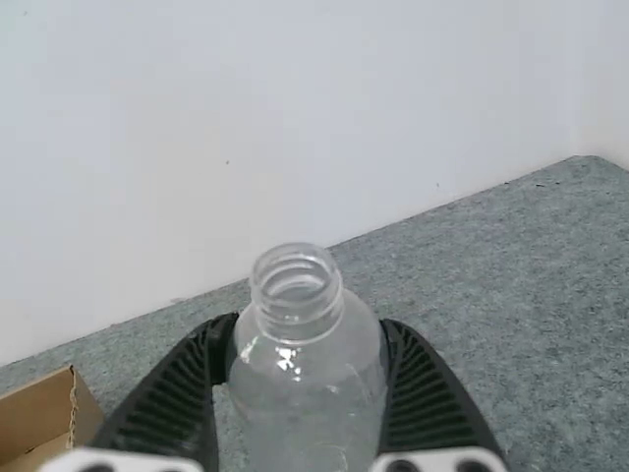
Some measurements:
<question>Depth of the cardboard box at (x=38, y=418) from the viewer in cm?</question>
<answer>33.1</answer>
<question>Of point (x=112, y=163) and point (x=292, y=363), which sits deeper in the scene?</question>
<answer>point (x=112, y=163)</answer>
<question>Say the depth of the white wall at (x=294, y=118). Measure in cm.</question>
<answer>45.5</answer>
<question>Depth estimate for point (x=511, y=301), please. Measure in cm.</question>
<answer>36.6</answer>
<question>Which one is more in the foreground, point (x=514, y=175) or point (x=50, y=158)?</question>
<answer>point (x=50, y=158)</answer>
